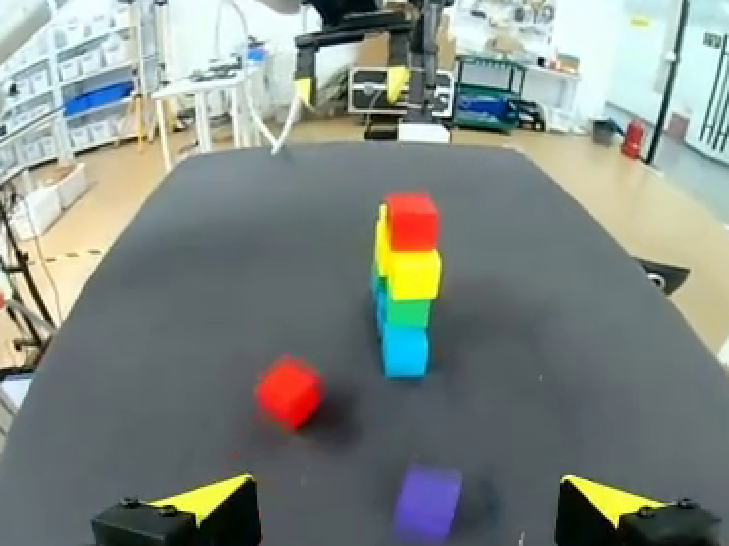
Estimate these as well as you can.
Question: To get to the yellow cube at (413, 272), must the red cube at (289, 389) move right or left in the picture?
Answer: Right.

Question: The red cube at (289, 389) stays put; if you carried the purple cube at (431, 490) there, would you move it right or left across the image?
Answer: Left.

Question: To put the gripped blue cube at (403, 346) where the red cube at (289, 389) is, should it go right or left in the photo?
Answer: Left.

